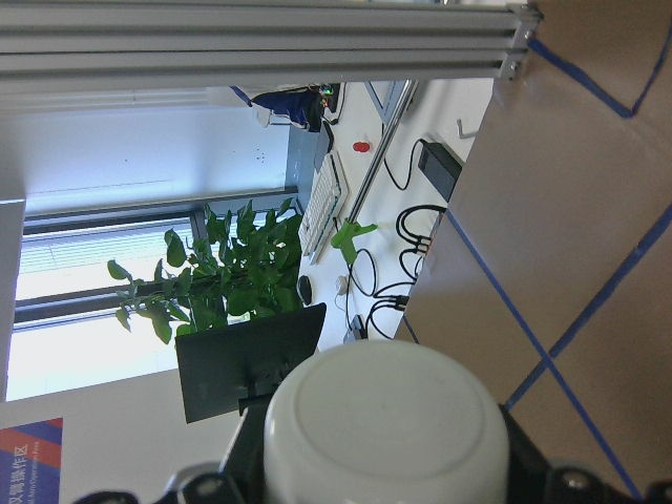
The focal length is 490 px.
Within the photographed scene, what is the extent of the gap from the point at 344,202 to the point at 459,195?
2.001 ft

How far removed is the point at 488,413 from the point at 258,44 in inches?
13.94

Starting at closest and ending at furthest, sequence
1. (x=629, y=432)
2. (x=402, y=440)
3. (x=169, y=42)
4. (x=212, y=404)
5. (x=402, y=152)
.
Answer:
1. (x=402, y=440)
2. (x=169, y=42)
3. (x=629, y=432)
4. (x=402, y=152)
5. (x=212, y=404)

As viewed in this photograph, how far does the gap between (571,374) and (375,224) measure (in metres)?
0.630

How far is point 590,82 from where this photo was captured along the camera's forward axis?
424 mm

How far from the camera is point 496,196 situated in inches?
22.27

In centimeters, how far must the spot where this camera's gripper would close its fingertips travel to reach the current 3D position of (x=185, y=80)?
32.9

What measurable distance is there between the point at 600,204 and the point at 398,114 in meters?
0.432

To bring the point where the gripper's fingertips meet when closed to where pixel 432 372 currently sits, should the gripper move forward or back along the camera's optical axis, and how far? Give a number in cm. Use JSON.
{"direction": "back", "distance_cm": 3.4}

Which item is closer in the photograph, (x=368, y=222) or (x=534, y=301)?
(x=534, y=301)

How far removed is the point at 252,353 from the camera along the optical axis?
41.91 inches

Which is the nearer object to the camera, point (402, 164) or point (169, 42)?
point (169, 42)

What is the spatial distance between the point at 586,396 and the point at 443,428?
442 mm

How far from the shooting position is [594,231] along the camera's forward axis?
1.459ft

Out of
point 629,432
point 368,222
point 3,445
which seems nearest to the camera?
point 629,432

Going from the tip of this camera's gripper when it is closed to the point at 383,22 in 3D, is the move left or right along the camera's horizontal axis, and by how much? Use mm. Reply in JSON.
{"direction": "right", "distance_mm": 26}

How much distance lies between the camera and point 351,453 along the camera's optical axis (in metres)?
0.105

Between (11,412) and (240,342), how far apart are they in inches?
78.59

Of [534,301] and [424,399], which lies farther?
[534,301]

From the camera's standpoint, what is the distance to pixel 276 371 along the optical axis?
117.5cm

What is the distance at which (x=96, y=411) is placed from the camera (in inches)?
93.90

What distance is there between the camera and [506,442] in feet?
0.380

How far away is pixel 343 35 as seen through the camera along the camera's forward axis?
1.332ft

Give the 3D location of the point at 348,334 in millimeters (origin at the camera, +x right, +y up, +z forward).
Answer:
(26, -216, 1282)

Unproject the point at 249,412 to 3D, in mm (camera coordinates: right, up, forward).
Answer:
(-26, -47, 145)

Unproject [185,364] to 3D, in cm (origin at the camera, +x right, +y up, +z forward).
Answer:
(-31.8, -23.5, 101.6)

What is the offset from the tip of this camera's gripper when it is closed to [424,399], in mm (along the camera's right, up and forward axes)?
(9, 22, -42)
